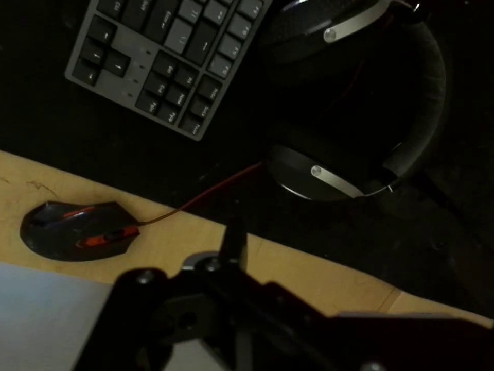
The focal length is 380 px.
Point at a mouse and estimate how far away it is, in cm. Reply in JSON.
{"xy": [71, 232], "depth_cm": 38.8}
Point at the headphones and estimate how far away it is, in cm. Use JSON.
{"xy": [325, 41], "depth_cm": 28.2}
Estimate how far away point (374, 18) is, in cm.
28.1
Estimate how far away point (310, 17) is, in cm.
28.4
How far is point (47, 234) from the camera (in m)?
0.386
